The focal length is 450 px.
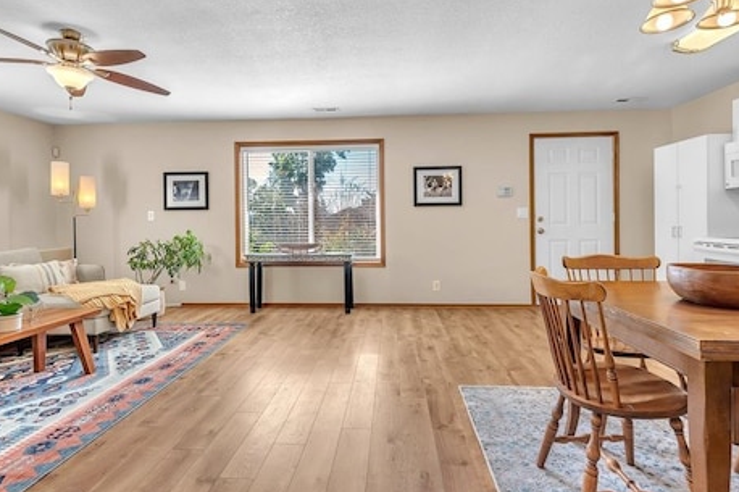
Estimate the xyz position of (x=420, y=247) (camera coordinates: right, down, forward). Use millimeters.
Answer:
(622, 9, 5617)

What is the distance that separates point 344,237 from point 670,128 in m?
4.10

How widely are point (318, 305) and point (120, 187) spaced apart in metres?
2.98

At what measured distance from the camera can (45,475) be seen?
195 centimetres

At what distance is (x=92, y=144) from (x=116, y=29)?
137 inches

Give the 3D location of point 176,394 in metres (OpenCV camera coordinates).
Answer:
(-1.19, 0.91, 2.85)

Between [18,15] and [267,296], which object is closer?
[18,15]

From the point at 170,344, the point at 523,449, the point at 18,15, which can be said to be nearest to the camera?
the point at 523,449

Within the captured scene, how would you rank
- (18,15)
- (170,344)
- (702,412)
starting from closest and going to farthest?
(702,412)
(18,15)
(170,344)

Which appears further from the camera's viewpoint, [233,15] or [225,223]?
[225,223]

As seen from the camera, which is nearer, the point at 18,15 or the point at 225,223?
the point at 18,15

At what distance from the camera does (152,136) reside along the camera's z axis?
5726mm

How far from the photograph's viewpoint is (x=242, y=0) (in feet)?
8.29

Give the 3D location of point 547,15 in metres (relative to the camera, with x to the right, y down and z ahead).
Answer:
(1.10, -1.44, 2.76)

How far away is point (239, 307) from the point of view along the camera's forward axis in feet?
18.6

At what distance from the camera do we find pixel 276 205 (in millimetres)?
5776

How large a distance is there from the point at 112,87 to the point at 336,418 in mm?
3681

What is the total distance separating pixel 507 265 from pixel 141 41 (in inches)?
174

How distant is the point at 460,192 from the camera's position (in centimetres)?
553

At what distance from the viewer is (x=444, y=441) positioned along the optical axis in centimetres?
224

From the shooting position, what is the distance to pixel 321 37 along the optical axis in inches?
121

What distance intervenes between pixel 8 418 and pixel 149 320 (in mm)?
2538

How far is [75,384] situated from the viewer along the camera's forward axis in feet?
9.85
